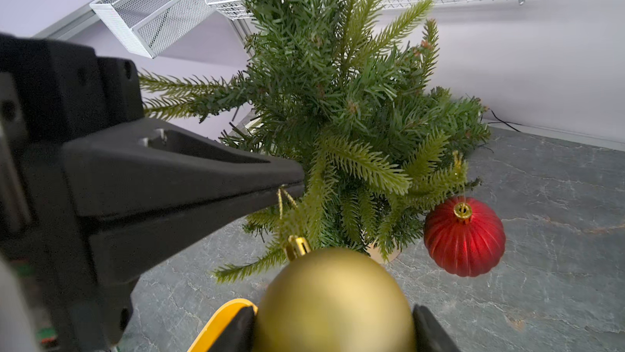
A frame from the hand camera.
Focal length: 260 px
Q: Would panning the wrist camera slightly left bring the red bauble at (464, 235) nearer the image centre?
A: no
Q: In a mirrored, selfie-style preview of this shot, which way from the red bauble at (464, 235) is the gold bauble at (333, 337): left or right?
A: right
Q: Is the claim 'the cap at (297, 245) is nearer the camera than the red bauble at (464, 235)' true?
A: yes
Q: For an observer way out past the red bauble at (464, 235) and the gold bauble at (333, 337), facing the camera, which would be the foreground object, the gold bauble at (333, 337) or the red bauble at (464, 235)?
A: the red bauble
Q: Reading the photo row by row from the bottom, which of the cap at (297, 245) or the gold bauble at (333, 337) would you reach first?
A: the gold bauble
